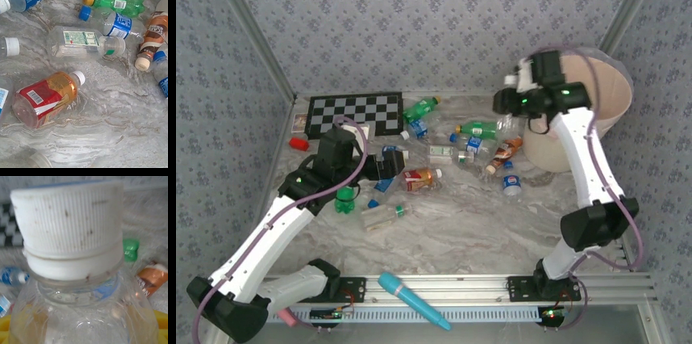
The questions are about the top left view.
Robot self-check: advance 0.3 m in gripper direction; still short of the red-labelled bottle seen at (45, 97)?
no
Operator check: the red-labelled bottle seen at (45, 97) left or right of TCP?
Left!
